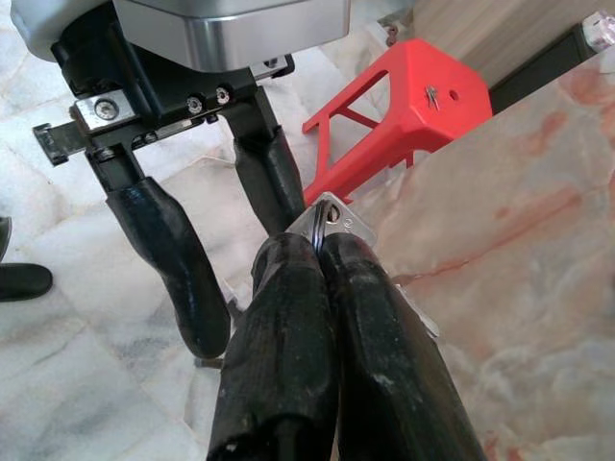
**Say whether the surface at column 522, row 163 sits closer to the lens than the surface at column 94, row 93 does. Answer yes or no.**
no

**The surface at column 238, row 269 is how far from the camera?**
The camera is 0.930 m from the surface at column 238, row 269.

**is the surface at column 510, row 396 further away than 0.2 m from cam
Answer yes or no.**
yes

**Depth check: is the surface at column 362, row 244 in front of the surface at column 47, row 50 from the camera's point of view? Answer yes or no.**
yes

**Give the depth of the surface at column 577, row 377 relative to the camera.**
The surface at column 577, row 377 sits about 0.246 m away.

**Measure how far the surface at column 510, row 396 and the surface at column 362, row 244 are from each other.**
The distance is about 0.260 m.

